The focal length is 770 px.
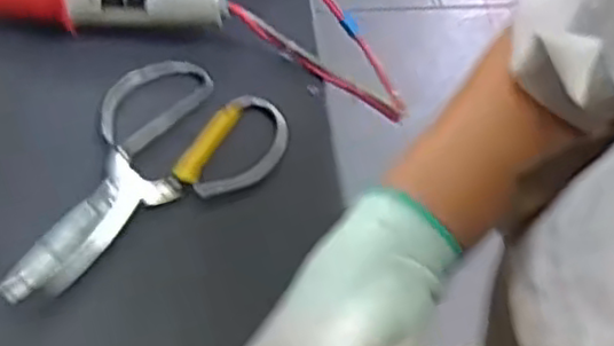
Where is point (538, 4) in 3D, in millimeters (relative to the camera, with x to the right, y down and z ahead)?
(119, -86, 409)

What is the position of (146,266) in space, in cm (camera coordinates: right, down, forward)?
(-9.1, 5.3, 42.7)

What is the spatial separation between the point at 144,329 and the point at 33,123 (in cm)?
17.8

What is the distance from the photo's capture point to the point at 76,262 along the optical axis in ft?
1.357

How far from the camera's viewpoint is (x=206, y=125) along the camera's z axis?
498 mm

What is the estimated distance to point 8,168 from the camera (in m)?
0.478

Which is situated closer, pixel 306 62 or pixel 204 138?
pixel 204 138

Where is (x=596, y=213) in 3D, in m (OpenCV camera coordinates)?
(0.090, 0.013, 0.245)

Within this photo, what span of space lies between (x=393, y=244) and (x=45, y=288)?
0.638 ft

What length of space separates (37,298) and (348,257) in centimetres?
17.8

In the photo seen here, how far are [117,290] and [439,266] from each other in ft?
0.579

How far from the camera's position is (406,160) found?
15.47 inches

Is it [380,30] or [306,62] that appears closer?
[306,62]

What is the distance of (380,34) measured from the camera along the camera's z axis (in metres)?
1.728

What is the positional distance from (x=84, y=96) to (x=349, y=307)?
27.8 centimetres

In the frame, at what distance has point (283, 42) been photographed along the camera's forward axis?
21.10 inches

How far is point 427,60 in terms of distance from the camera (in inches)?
67.97

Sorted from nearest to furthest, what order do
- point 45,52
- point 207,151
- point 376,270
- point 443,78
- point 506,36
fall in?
point 376,270, point 506,36, point 207,151, point 45,52, point 443,78

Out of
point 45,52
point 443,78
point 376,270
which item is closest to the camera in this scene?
point 376,270

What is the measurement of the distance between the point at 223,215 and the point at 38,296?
0.115 m

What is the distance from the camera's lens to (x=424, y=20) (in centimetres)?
175.8

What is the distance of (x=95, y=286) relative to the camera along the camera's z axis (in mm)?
415
